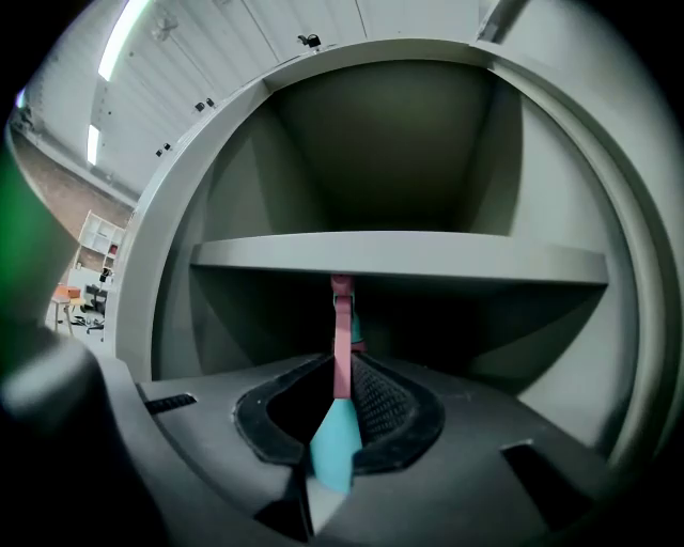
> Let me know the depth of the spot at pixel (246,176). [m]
roughly 0.167 m
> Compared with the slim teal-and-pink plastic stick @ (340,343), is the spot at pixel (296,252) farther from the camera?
nope
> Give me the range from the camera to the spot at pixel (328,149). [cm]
roughly 24.4 cm
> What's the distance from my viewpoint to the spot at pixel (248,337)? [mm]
roughly 188 mm
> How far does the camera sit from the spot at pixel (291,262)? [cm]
roughly 8.5 cm
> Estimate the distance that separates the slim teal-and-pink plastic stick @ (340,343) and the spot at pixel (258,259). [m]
roughly 0.079 m
